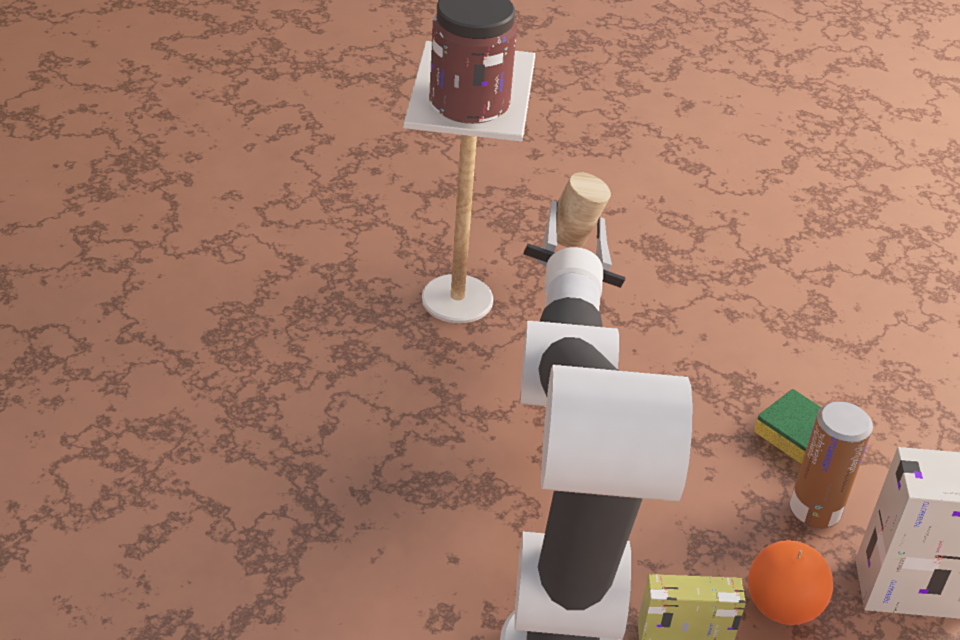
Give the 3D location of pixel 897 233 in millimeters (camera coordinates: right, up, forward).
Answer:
(532, 110, 1795)

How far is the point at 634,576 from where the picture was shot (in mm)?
1354

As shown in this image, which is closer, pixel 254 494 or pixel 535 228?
pixel 254 494

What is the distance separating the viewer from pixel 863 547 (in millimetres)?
1362

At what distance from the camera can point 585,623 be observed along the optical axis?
1.16m

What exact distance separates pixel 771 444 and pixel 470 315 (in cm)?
36.7

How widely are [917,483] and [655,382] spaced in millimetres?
438

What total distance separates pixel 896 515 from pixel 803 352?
1.224ft

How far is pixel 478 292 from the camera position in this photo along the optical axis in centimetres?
164.3

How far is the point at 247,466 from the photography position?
1429 millimetres

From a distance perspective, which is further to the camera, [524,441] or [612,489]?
[524,441]

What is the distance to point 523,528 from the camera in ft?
4.56

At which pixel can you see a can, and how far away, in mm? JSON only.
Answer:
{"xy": [830, 464], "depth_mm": 1350}

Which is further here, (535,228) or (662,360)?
(535,228)

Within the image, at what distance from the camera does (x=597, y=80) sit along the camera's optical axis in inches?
79.75

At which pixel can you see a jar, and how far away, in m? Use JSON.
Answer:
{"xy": [472, 59], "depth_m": 1.341}

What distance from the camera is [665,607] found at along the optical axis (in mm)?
1254

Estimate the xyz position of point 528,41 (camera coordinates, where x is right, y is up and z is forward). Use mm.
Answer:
(72, 414, 2096)

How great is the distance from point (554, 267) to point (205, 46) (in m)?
0.79
